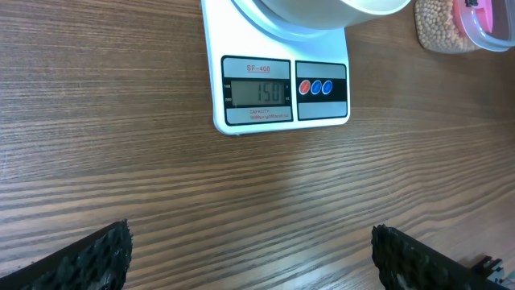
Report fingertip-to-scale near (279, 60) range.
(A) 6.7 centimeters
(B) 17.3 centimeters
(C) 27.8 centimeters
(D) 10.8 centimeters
B
